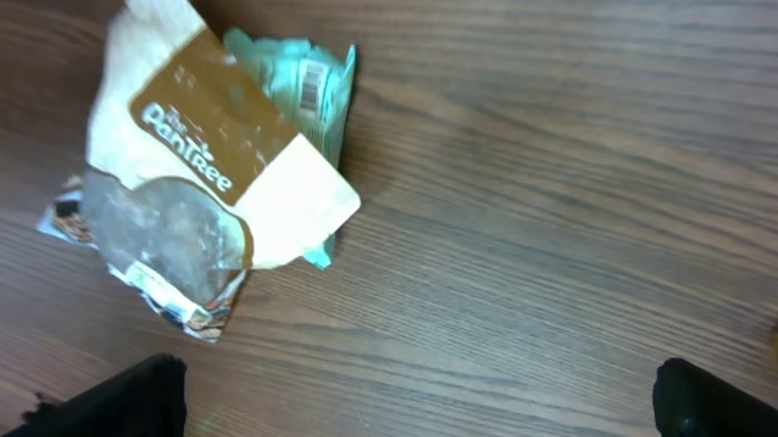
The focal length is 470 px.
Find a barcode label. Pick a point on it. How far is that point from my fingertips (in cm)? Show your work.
Where the fingertips would meet: at (430, 380), depth ≈ 9.5 cm
Barcode label: at (312, 68), depth ≈ 24.8 cm
Forward = object depth - fingertip depth = 24.8 - 9.5 = 15.3 cm
Right of the fingertips ≈ -6.3 cm
Down from the fingertips ≈ -11.0 cm
Straight-line distance = √(forward² + right² + down²) = √(15.3² + (-6.3)² + (-11.0)²) = 19.9 cm
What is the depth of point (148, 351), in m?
0.383
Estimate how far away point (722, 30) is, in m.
0.208
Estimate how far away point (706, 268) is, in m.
0.240
